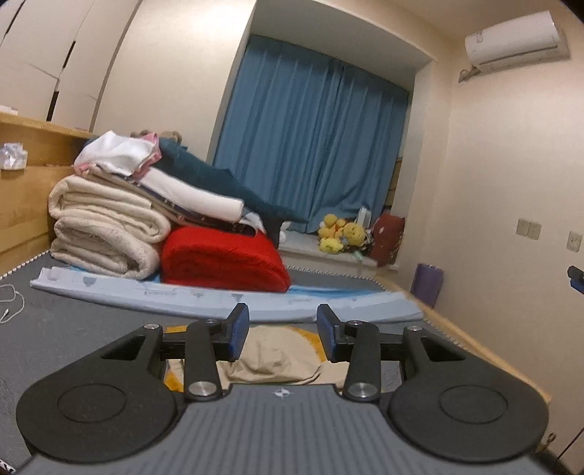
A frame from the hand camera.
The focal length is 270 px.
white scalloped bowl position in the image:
Can't see any white scalloped bowl
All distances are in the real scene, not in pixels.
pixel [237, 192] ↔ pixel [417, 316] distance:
1.15 metres
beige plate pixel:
Not in this picture
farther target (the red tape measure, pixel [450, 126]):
Red tape measure not visible
